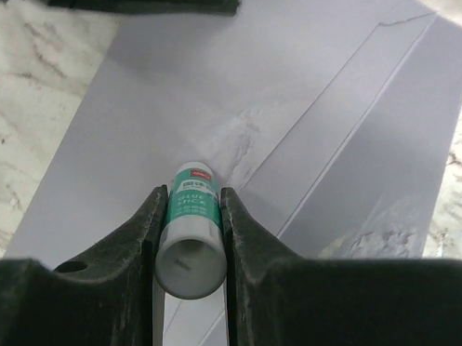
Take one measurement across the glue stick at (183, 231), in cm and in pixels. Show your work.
Actual size: about 1.7 cm
Edges: (162, 231), (221, 231)
Apparent size = 221 - 162 = 59 px
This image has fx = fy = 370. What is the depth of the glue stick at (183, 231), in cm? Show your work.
Depth = focal length * actual size / apparent size = 370 * 1.7 / 59 = 10.7 cm
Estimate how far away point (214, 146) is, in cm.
16.6
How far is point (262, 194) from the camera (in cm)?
16.9
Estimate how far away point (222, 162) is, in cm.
16.7
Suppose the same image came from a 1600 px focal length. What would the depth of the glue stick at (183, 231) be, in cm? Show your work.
Depth = focal length * actual size / apparent size = 1600 * 1.7 / 59 = 46.1 cm
